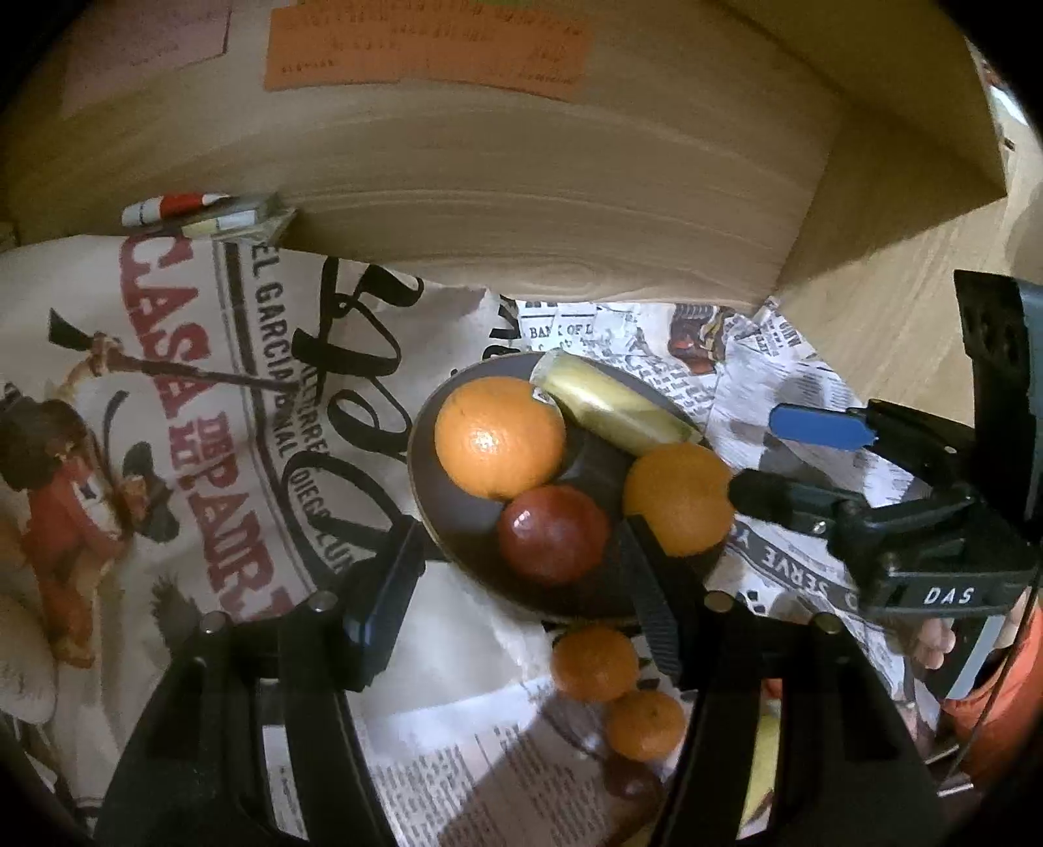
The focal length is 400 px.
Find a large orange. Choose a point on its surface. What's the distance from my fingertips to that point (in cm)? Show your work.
Where the fingertips would meet: pixel (521, 524), depth ≈ 13.1 cm
Large orange: pixel (497, 439), depth ≈ 18.0 cm
Forward = object depth - fingertip depth = 18.0 - 13.1 = 4.9 cm
Right of the fingertips ≈ -1.1 cm
Down from the fingertips ≈ -2.6 cm
Total distance = √(forward² + right² + down²) = √(4.9² + (-1.1)² + (-2.6)²) = 5.7 cm
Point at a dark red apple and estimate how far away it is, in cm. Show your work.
Location: (552, 530)
Opposite edges: (511, 565), (594, 503)
Size in the image = √((594 - 511)² + (565 - 503)²) = 104 px
Real size ≈ 4.6 cm
Distance from the camera = focal length × real size / size in the image = 400 × 4.6 / 104 = 17.7 cm
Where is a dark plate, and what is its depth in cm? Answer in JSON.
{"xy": [461, 522], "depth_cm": 18.9}
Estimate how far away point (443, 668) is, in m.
0.15
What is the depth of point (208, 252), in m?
0.12
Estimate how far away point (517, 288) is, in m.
0.32
